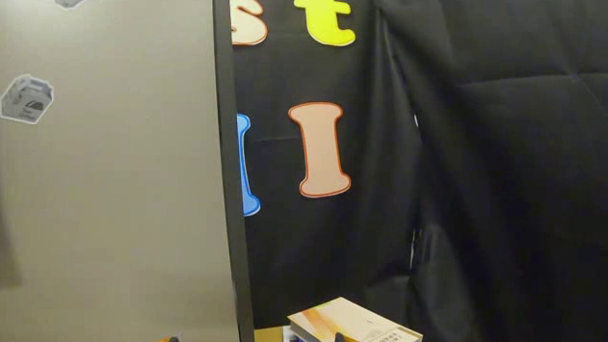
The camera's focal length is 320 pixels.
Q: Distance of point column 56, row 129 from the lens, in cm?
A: about 17 centimeters
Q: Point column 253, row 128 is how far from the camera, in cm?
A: about 77 centimeters
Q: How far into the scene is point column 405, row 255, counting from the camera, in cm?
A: about 89 centimeters
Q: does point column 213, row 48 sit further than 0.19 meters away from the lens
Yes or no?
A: yes
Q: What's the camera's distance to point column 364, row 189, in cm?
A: about 90 centimeters
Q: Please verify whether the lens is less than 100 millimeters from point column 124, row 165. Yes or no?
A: no
